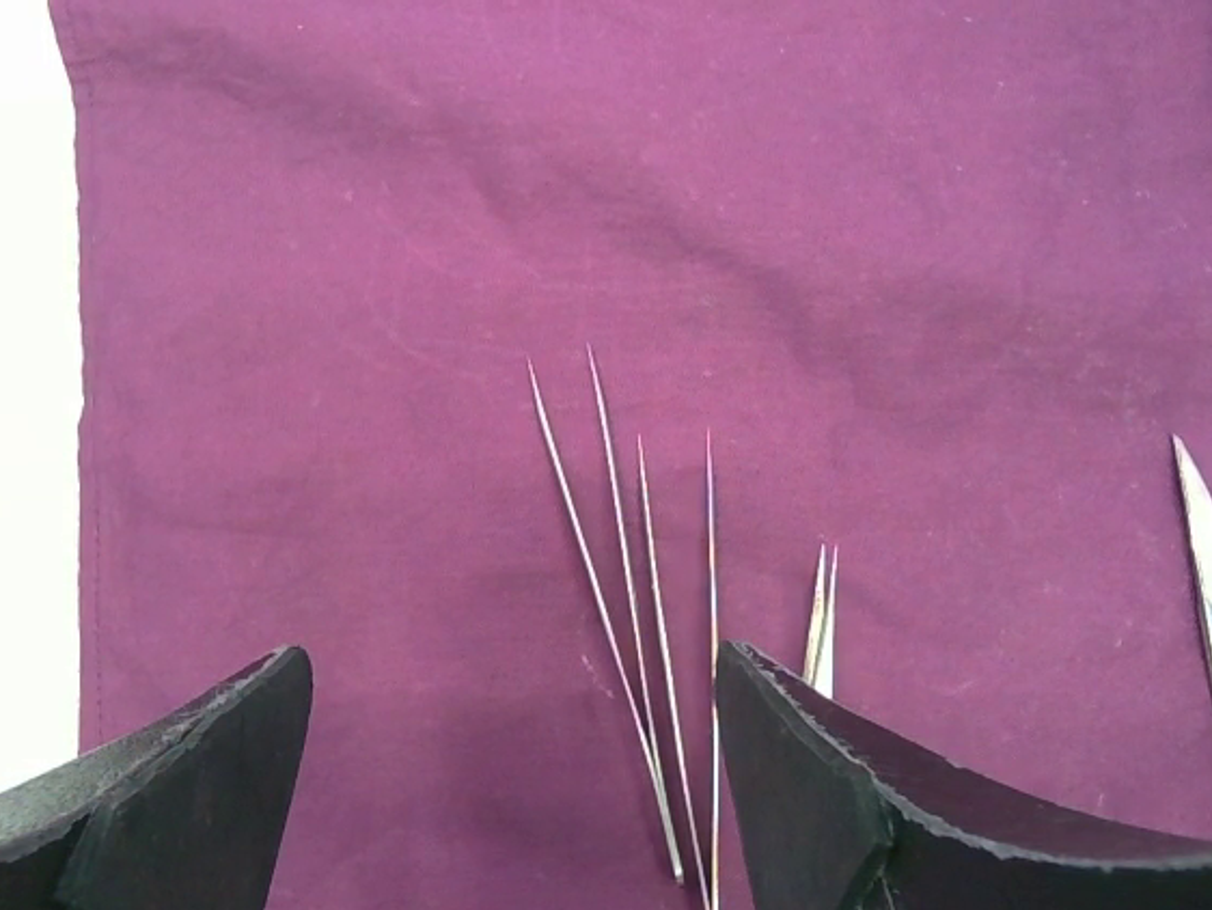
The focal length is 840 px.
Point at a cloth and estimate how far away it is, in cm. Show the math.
Position in the image: (902, 246)
Edges: (83, 517), (1180, 517)
Size in the image = 1180 - 83 = 1097 px
Actual size ~ 27.6 cm
Depth = focal length * actual size / size in the image = 840 * 27.6 / 1097 = 21.1 cm
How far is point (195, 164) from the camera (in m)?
0.229
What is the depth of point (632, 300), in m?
0.216
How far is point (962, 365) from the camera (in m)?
0.209
